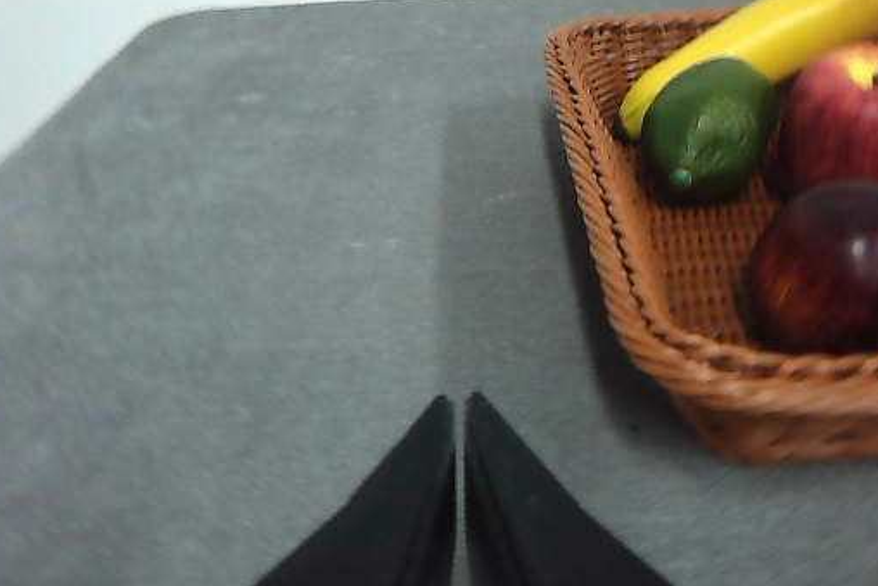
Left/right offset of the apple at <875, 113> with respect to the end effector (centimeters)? right by 16.0cm
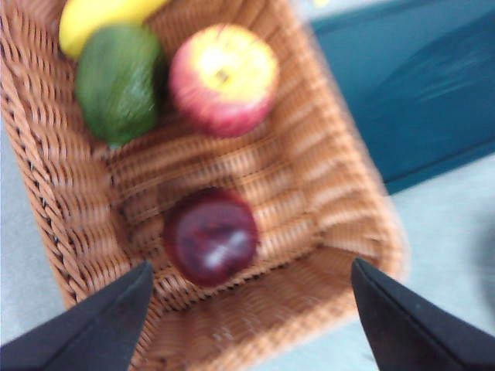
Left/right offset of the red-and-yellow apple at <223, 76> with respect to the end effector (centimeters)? left by 1.9cm
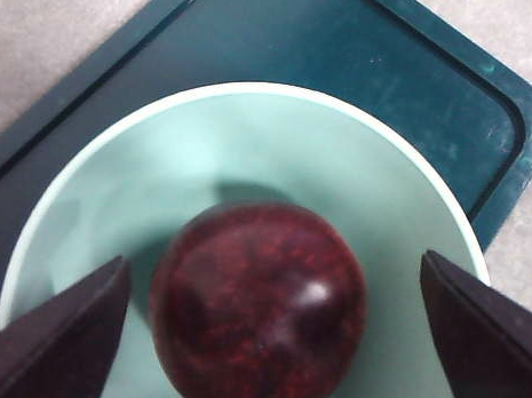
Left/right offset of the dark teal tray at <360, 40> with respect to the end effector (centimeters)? right by 3.5cm
